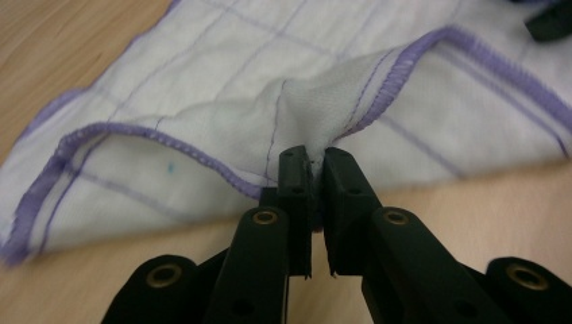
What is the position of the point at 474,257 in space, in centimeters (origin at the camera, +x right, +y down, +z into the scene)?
(8.3, 4.2, 12.7)

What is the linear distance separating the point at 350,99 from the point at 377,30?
3.66 inches

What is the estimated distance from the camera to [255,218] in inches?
2.91

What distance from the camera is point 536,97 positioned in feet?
0.444

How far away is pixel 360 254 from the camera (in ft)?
0.255

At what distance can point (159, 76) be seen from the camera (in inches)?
7.43

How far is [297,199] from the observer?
0.078 metres

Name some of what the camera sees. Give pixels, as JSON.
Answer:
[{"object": "cloth", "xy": [223, 122]}]

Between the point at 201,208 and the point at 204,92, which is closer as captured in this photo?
the point at 201,208

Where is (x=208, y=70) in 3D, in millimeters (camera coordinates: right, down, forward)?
(-48, -58, 185)

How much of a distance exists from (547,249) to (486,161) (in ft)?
0.143

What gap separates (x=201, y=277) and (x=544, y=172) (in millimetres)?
161

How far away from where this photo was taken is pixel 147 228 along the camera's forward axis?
14.1 centimetres

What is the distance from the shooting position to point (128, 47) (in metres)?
0.202

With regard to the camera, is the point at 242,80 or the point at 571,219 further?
the point at 242,80

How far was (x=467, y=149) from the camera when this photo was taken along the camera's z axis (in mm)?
129

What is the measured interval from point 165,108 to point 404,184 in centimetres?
14.2

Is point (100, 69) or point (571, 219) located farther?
point (100, 69)
